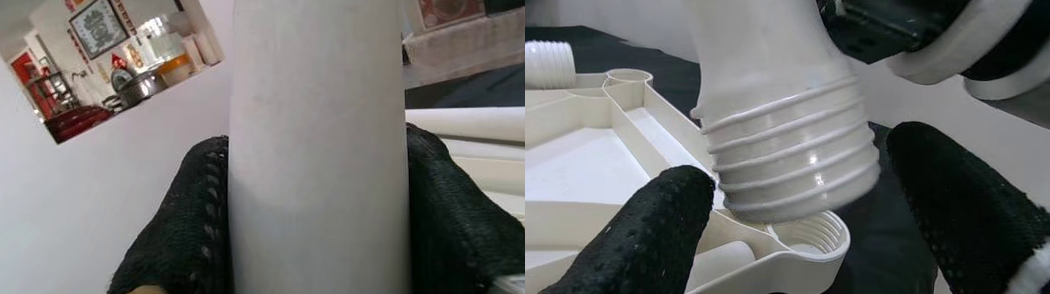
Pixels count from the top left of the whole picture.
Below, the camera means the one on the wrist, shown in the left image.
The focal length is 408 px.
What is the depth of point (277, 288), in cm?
6.7
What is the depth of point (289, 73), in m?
0.065
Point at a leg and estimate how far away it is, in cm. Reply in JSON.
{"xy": [318, 154], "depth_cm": 6.7}
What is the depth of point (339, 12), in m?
0.067
